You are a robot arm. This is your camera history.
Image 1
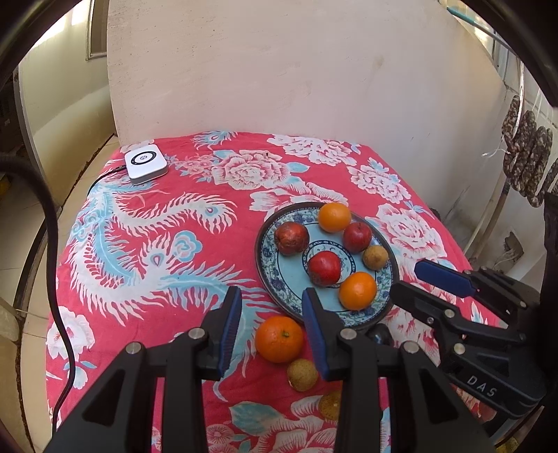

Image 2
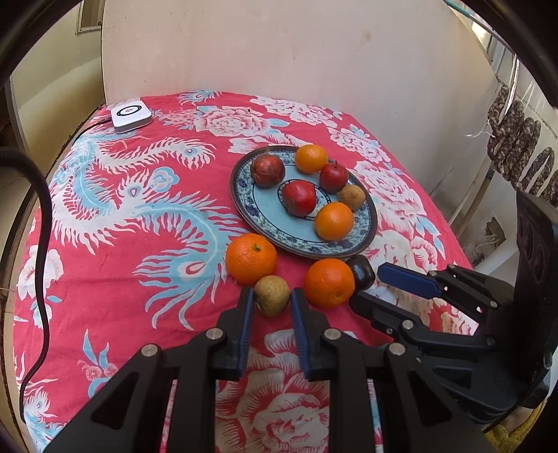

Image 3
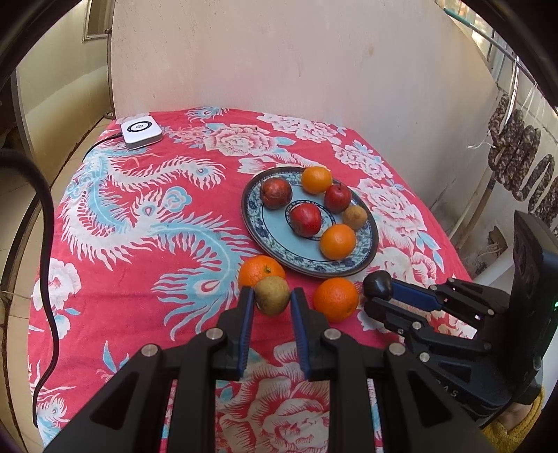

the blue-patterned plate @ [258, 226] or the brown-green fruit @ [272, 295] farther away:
blue-patterned plate
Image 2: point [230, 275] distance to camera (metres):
0.147
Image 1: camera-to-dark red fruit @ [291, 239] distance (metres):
0.183
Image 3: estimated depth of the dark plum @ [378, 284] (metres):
0.151
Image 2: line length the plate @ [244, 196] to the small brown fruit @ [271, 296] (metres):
0.099
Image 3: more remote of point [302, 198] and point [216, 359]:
point [302, 198]
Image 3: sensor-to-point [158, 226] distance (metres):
0.181
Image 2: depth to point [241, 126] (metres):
0.276
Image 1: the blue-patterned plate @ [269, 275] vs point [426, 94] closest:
blue-patterned plate @ [269, 275]
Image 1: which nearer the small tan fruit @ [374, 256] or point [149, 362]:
point [149, 362]
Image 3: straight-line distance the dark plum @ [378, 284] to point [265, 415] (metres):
0.129
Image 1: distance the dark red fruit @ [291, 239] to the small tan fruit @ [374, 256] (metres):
0.085
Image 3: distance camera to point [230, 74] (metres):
0.311
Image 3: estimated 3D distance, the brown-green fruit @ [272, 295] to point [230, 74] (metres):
0.399
